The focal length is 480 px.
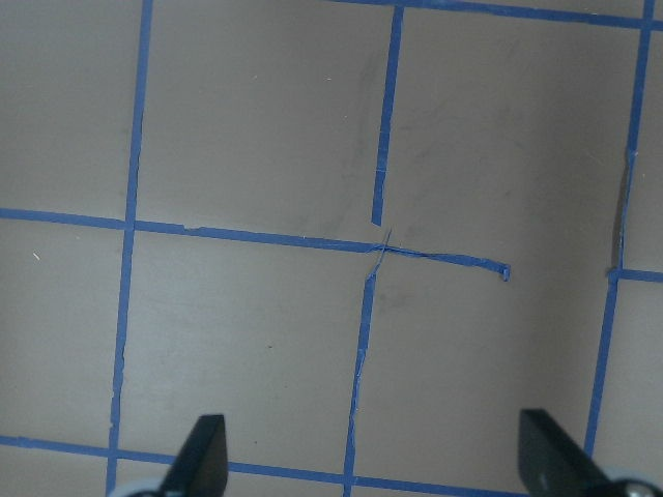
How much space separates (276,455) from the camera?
49.4 cm

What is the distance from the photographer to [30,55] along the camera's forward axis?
0.469 meters

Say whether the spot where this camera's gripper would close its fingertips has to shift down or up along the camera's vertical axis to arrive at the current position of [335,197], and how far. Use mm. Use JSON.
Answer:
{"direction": "up", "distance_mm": 110}

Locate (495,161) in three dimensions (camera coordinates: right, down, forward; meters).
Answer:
(0.157, -0.086, 0.464)

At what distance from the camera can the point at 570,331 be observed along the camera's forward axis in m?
0.476

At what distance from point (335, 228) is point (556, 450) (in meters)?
0.366

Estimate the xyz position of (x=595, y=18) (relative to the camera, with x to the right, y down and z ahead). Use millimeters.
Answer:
(248, -219, 452)

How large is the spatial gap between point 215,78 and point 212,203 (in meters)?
0.121

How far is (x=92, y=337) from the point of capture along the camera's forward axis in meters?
0.489

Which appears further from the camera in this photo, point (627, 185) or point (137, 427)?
point (137, 427)

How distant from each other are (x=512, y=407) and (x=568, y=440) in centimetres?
39.4

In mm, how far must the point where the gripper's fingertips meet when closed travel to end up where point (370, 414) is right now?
346

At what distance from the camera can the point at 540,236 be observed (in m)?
0.469

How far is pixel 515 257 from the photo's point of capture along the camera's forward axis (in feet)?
1.547

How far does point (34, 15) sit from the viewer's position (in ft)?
1.529

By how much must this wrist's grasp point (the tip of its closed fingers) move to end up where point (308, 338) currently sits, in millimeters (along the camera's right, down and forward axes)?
(-37, 31, 323)

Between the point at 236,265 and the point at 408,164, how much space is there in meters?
0.197

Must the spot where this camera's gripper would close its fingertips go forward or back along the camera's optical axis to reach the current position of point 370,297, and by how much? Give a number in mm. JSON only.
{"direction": "forward", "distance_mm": 318}

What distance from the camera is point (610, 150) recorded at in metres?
0.461

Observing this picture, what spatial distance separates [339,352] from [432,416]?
0.377 feet

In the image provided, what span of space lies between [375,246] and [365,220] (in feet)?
0.093

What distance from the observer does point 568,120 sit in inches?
18.10

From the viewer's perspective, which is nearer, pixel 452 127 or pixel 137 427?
pixel 452 127

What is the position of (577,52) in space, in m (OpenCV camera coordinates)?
(0.232, -0.188, 0.455)
